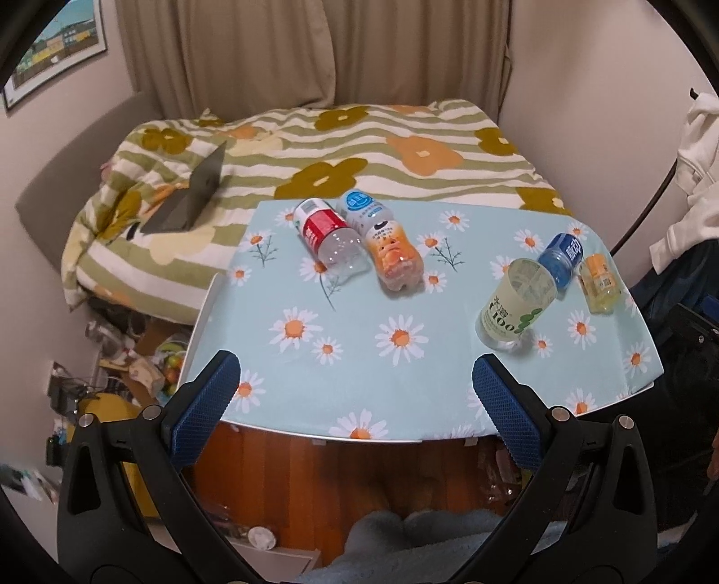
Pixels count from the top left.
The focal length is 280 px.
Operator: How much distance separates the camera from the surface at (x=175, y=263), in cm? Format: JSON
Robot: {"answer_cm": 69.7}
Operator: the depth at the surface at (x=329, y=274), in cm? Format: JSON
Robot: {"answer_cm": 39.4}
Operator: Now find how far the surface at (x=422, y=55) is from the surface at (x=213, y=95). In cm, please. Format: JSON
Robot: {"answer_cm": 124.5}
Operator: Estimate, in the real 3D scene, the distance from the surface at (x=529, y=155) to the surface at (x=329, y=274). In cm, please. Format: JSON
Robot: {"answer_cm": 127.0}
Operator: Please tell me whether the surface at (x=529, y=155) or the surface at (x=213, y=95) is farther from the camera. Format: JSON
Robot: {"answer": "surface at (x=213, y=95)"}
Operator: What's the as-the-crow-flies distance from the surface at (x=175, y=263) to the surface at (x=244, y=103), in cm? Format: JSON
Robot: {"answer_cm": 116.9}
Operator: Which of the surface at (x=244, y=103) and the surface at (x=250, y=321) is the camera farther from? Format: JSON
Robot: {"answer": "surface at (x=244, y=103)"}
